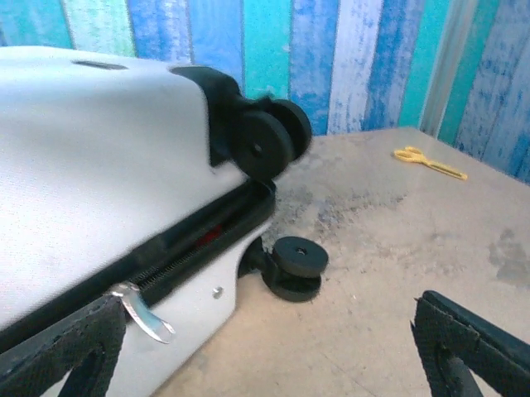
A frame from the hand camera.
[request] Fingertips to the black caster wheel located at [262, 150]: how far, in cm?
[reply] 17.0 cm
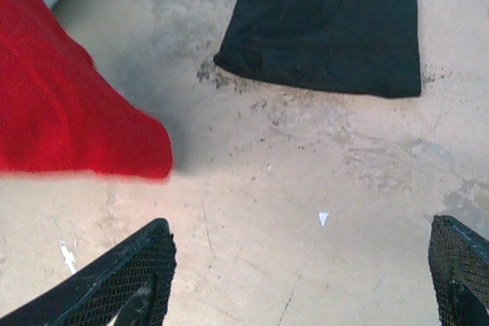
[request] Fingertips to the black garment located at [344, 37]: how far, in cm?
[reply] 39.1 cm
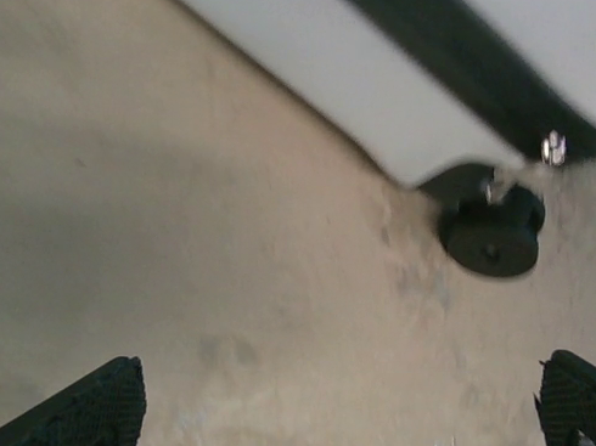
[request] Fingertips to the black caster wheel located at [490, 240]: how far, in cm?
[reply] 22.2 cm
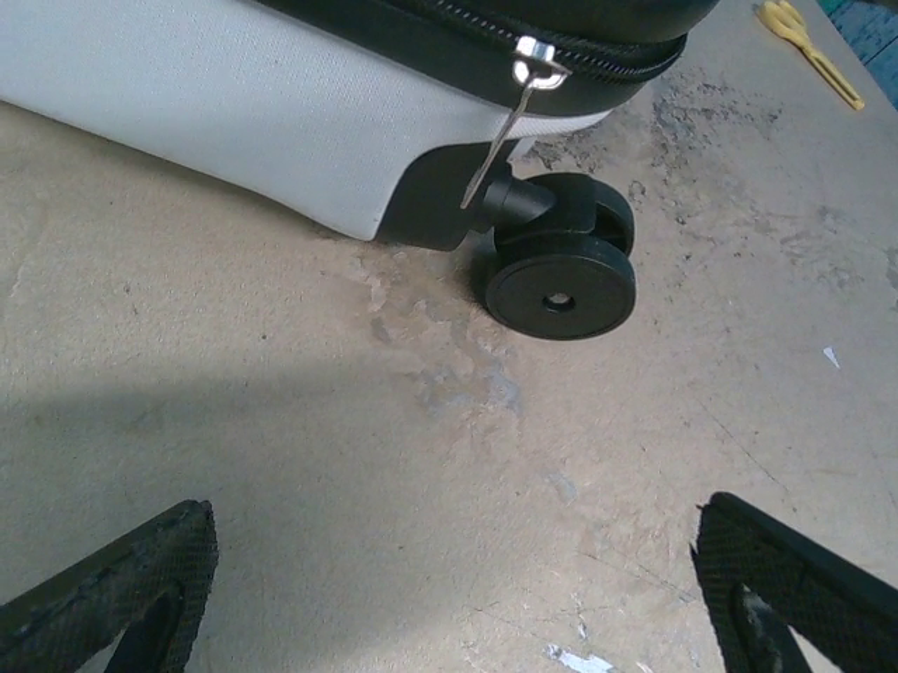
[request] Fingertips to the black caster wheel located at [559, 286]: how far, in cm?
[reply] 12.3 cm
